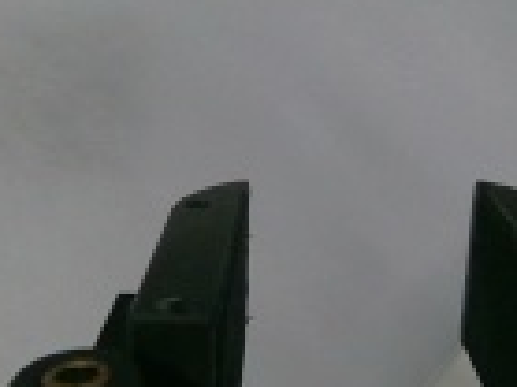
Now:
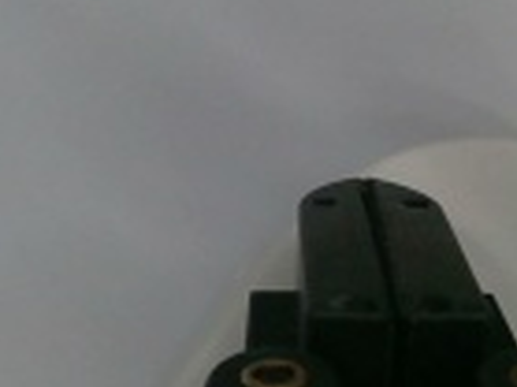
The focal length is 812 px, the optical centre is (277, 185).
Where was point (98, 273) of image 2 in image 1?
[396, 284]
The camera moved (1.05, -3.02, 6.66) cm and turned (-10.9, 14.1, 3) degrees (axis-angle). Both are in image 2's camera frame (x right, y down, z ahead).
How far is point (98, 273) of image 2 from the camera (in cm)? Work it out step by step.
Match in image 1: (396, 284)
Lens distortion: small
With the camera's turn undone = (396, 284) rotated by (10.9, -14.1, -3) degrees = (195, 127)
Shift in y = 127 − 273 = -146 px
Pixels from centre = 127 − 185 = -58 px
Depth = (focal length × move down − pixels from centre × move ahead) ÷ shift = (812 × (-3.02) − (-58) × 6.66) ÷ (-146) = (-2452.24 − (-386.28)) ÷ (-146) = -2065.96 ÷ (-146) = 14.2 cm
